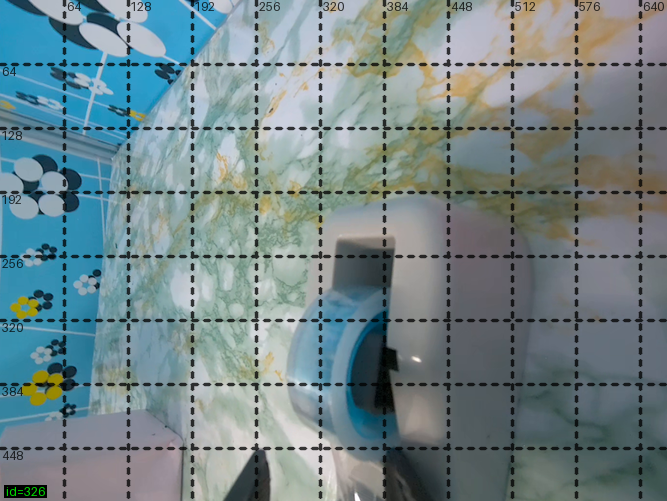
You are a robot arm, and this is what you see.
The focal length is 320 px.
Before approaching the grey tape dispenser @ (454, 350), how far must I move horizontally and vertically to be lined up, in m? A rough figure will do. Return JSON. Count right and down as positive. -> {"right_m": 0.03, "down_m": -0.04}
